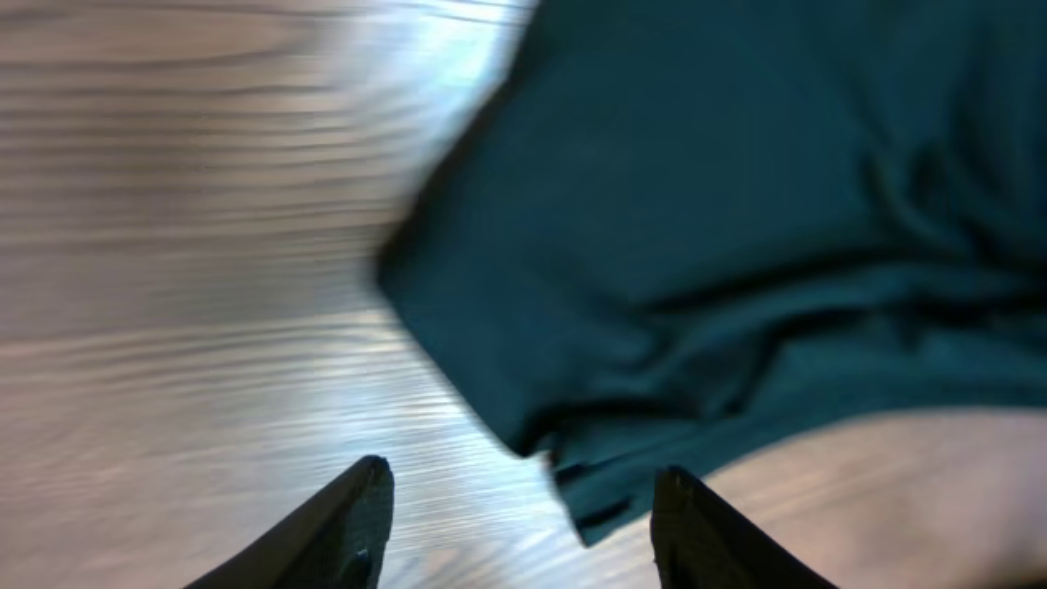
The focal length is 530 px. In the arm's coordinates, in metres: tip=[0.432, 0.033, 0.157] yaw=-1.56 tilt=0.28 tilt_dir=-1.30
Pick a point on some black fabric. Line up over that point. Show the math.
Black fabric: pixel (714, 260)
Where the gripper would land: (427, 238)
Gap right in the picture ≈ 0.150 m
Gap up in the picture ≈ -0.021 m
Picture right, in the arm's axes = (cos(yaw), sin(yaw)) = (cos(-1.56), sin(-1.56)) = (0.011, -1.000)
Picture up, in the arm's axes = (-sin(yaw), cos(yaw)) = (1.000, 0.011)
Move = gap right × picture right + gap up × picture up = 0.150 × (0.011, -1.000) + (-0.021) × (1.000, 0.011) = (-0.019, -0.150) m
New position = tip + move = (0.432, 0.033) + (-0.019, -0.150) = (0.413, -0.117) m
Length of the move = √((-0.019)² + (-0.150)²) = 0.151 m
Lined up before moving (within 0.02 m)? 0.151 ≥ 0.02, so no
